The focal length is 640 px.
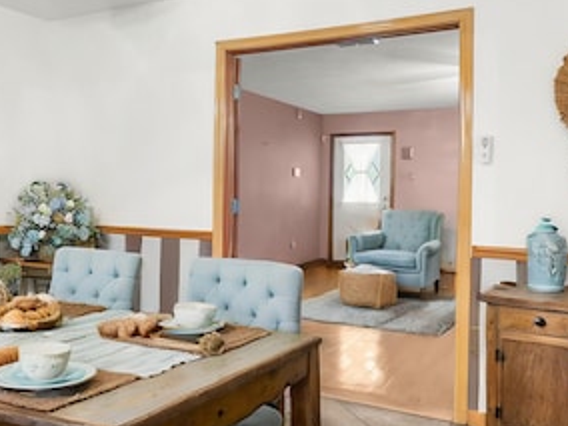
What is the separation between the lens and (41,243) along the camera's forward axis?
4104 mm

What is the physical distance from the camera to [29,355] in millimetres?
1409

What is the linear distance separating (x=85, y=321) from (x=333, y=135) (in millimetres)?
7819

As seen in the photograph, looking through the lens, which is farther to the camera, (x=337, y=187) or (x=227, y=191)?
(x=337, y=187)

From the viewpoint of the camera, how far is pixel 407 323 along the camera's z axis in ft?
18.6

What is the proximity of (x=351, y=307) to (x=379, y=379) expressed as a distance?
2.18m

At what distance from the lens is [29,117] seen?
441 cm

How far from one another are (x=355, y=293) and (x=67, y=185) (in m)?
3.02

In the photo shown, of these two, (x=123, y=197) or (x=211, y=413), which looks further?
(x=123, y=197)

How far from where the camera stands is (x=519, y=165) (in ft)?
10.7

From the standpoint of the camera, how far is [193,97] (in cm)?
402

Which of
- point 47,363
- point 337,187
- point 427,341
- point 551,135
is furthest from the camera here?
point 337,187

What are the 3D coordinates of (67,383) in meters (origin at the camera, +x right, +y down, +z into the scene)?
(-0.49, 0.38, 1.40)

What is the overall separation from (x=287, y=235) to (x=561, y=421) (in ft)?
19.7

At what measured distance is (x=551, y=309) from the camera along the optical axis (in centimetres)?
283

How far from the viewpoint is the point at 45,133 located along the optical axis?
4462mm

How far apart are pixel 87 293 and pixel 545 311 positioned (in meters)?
1.94

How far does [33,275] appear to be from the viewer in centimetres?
418

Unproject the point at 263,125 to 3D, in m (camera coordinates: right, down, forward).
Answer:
(-0.29, -1.10, 7.96)

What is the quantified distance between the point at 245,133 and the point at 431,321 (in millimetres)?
3124

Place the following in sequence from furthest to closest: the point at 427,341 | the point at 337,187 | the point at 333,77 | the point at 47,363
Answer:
the point at 337,187 > the point at 333,77 > the point at 427,341 > the point at 47,363

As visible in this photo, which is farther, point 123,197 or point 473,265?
point 123,197

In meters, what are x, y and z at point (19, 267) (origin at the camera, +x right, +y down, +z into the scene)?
(-1.73, 0.35, 4.00)
